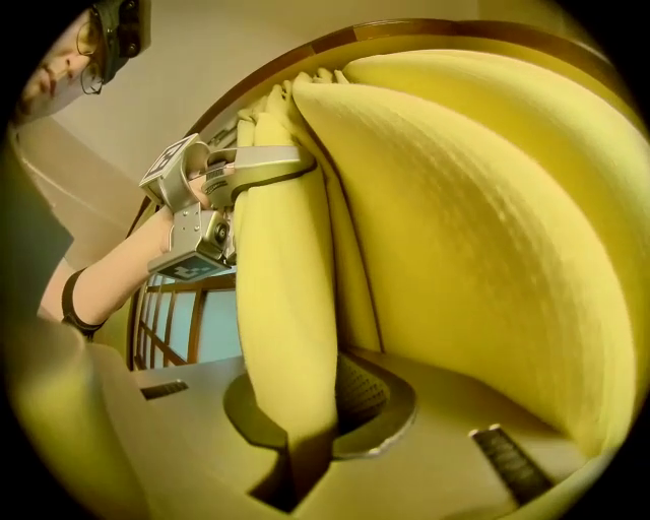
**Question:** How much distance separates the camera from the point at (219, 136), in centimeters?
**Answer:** 71.2

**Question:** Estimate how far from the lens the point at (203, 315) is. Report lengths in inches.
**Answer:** 13.4

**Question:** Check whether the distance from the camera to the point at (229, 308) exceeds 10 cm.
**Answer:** Yes.

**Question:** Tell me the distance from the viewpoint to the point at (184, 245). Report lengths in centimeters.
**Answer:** 9.5

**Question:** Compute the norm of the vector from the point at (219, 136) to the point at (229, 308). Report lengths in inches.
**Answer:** 44.0

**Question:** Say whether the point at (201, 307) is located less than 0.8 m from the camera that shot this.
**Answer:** Yes.

